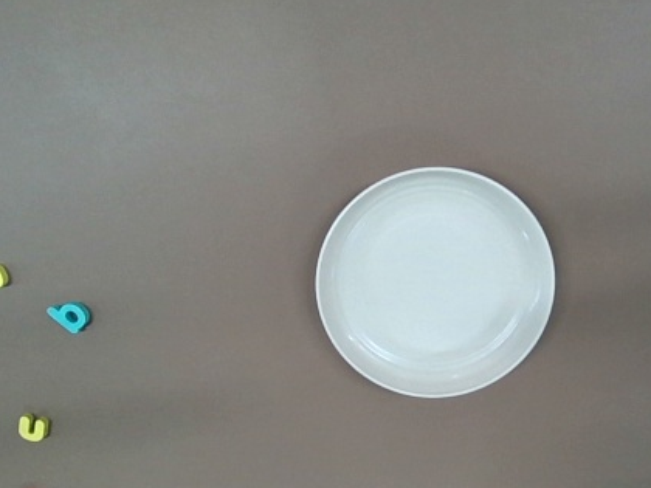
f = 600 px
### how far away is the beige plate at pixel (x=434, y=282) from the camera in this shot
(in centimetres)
50.9 centimetres.

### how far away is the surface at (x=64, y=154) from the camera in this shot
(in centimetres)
53.4 centimetres.

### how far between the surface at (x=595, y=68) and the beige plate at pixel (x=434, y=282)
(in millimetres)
214 millimetres.

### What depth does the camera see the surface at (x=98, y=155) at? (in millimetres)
531 millimetres.

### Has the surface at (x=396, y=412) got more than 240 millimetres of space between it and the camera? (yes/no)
Yes.

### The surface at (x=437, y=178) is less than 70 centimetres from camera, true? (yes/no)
Yes.

